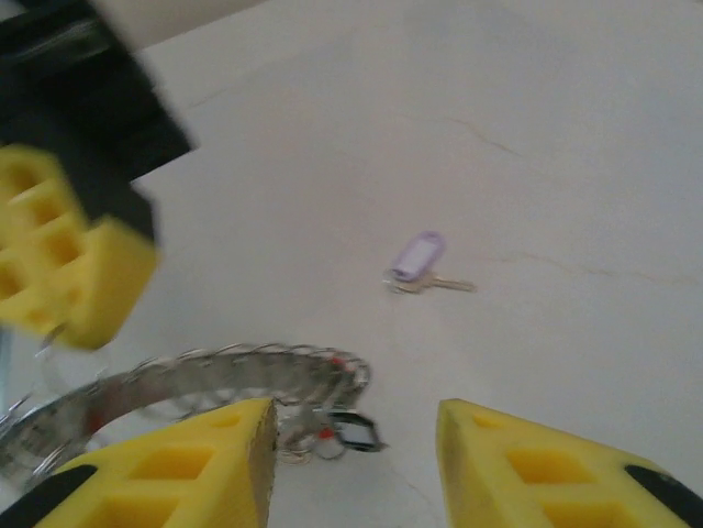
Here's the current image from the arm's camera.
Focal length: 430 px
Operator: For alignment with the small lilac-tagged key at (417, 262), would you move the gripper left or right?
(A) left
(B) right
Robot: B
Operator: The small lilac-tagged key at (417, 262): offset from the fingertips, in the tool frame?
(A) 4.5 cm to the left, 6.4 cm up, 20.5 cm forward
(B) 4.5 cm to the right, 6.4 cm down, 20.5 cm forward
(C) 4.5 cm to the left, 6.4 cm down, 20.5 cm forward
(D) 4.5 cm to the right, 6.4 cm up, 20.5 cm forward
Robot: B
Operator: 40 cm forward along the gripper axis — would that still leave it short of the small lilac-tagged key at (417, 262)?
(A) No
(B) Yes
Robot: A
